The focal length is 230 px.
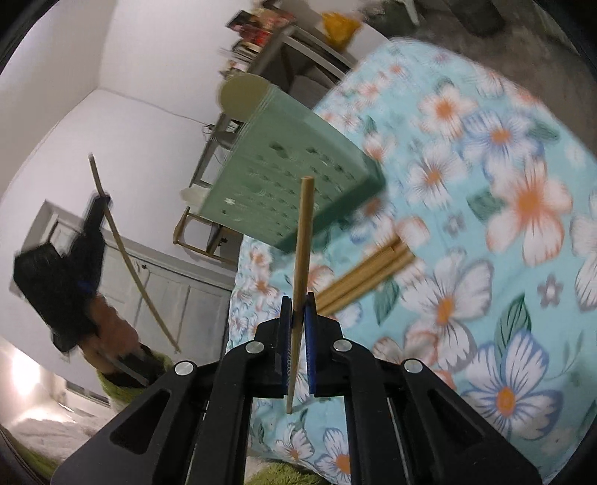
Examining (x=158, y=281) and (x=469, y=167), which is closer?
(x=469, y=167)

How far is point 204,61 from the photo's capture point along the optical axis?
1626 mm

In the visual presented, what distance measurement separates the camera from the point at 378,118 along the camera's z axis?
23.9 cm

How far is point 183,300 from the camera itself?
6.032 ft

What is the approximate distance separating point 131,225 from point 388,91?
1.983 m

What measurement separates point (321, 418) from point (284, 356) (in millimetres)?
145

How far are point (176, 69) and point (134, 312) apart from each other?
2.455m

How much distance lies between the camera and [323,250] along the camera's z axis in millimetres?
258

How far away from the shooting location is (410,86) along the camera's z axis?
0.200 metres

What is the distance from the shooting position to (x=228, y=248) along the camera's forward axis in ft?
6.576

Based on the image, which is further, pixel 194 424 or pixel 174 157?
pixel 174 157

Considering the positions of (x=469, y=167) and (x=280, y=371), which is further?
(x=469, y=167)

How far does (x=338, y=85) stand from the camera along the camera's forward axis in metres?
0.368

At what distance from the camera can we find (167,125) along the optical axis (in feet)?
6.821

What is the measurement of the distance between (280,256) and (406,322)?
0.716 ft

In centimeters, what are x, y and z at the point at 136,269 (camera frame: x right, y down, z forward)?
(-141.1, 20.6, 166.6)

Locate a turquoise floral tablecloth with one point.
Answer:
(503,208)

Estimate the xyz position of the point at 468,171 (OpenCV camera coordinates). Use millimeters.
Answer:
(130, -57, 130)
